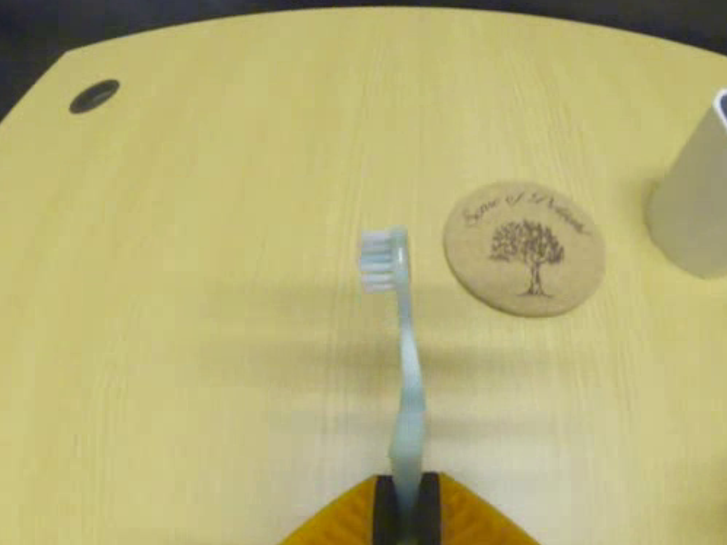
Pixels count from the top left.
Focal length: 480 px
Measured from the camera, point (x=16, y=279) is 25.6 centimetres away.
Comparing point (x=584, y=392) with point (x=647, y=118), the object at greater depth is point (x=647, y=118).
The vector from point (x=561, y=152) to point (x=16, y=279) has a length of 37.5 centimetres.
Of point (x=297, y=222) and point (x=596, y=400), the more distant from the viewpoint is point (x=297, y=222).
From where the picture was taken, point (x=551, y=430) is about 18.1 centimetres away.
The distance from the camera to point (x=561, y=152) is 26.8 centimetres.
